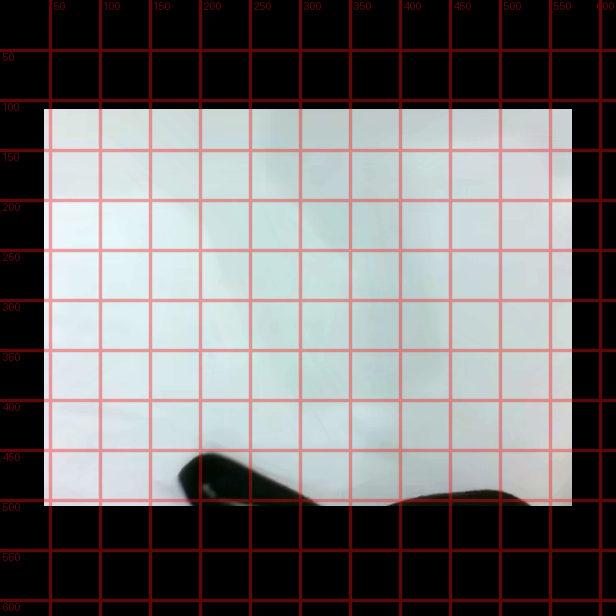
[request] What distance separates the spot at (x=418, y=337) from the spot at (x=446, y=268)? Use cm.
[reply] ~2.6 centimetres
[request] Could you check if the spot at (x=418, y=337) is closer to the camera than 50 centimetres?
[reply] yep
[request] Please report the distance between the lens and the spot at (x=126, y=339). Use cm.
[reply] ~22.6 centimetres
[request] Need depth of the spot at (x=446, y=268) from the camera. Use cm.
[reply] ~24.8 centimetres
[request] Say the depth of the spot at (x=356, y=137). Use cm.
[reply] ~26.5 centimetres
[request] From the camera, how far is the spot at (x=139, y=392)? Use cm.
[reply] ~22.0 centimetres
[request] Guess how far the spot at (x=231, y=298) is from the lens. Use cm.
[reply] ~23.6 centimetres
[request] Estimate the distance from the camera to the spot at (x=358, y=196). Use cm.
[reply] ~25.6 centimetres
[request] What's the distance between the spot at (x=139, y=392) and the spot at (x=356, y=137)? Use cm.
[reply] ~11.4 centimetres
